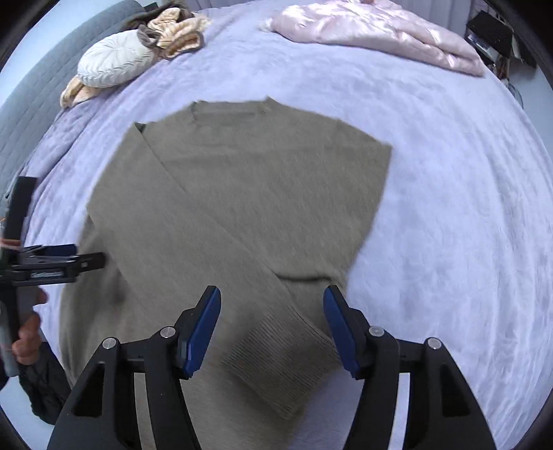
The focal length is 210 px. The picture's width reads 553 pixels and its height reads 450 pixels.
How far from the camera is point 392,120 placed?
215 mm

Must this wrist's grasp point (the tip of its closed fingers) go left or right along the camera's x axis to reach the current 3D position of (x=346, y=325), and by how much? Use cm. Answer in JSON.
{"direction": "right", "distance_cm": 3.1}

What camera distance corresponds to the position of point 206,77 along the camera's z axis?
324 millimetres

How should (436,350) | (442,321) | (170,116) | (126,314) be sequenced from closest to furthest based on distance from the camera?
1. (436,350)
2. (442,321)
3. (126,314)
4. (170,116)

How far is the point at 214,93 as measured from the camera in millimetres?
293

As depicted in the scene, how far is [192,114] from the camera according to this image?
280 mm

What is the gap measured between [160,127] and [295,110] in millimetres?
225

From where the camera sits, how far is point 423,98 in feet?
0.713

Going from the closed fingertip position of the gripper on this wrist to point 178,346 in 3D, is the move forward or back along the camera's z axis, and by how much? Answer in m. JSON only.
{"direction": "back", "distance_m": 0.060}

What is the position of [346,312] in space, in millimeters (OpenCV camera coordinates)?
(35, 35, 91)

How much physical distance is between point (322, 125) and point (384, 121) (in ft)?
0.280

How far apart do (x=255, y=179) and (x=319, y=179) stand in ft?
0.220

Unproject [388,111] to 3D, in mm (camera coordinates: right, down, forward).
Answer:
(158, -171, 220)

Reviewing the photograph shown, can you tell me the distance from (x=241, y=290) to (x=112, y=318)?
182 mm

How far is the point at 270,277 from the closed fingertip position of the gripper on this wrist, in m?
0.052

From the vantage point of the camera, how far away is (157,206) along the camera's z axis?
0.756 feet

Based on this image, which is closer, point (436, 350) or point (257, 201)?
point (436, 350)

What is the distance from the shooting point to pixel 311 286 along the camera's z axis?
0.175 meters

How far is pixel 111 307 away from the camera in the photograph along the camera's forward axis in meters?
0.203

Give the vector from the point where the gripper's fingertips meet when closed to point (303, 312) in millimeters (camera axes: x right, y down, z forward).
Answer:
(25, 26, 39)

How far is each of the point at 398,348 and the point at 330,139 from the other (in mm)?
219

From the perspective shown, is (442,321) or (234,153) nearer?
(442,321)

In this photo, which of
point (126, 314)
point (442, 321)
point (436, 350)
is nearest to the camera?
point (436, 350)

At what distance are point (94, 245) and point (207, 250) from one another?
209 mm

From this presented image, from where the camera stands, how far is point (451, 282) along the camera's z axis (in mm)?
150

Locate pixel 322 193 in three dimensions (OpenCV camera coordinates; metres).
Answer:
(0.049, -0.043, 0.200)

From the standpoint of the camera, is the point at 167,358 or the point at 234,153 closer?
the point at 167,358
